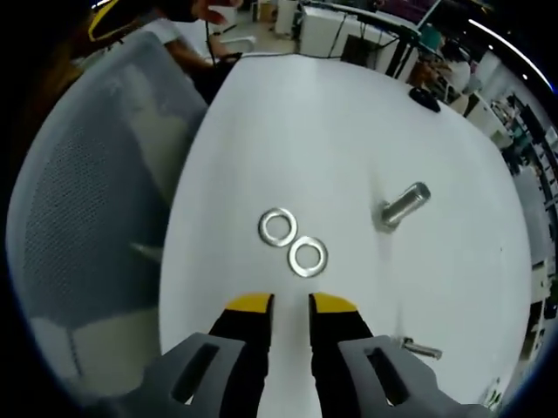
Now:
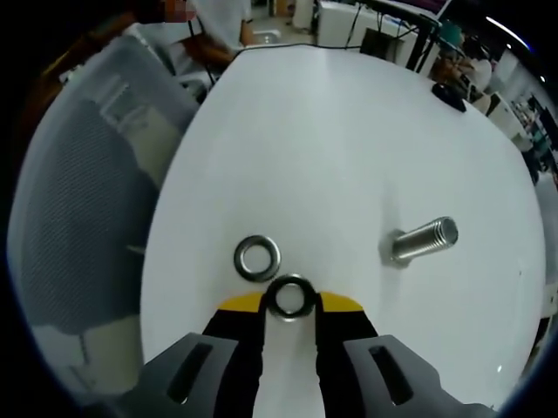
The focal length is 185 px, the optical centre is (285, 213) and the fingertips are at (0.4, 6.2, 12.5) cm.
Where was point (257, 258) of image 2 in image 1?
[277, 227]
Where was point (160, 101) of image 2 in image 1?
[175, 99]
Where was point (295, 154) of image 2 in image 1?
[297, 147]
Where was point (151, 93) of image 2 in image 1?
[167, 90]
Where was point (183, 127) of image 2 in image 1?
[194, 125]
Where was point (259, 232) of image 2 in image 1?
[277, 207]
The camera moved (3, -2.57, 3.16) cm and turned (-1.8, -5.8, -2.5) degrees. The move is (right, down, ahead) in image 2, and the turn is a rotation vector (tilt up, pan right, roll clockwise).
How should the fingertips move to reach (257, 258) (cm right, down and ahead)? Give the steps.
Match in image 1: (277, 227)
Lens distortion: small
With the camera's turn undone = (277, 227) rotated by (1.8, 5.8, 2.5) degrees = (295, 221)
Shift in x = 295 - 257 = 38 px
Pixels from centre = 295 - 285 = 10 px
Depth = (focal length * move right - pixels from centre * move ahead) / shift = (185 * 3 - 10 * 3.16) / 38 = (555 - 31.6) / 38 = 523.4 / 38 = 13.8 cm
Right of the camera: about -2.2 cm
Down from the camera: about 3.5 cm
From the fingertips = (right, down, depth) - fingertips = (-2.2, 3.5, 13.8) - (0.4, 6.2, 12.5) = (-2.6, -2.7, 1.3) cm
Would the fingertips close on that exact spot? no
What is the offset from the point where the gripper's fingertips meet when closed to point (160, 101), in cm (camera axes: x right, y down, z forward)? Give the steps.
Match in image 1: (175, 99)
Lens distortion: too large to triangulate
Depth by eye: about 15.6 cm
Right of the camera: about -15.1 cm
Down from the camera: about -13.6 cm
From the fingertips = (right, down, depth) - fingertips = (-15.1, -13.6, 15.6) - (0.4, 6.2, 12.5) = (-15.5, -19.8, 3.1) cm
Would the fingertips close on that exact spot? no
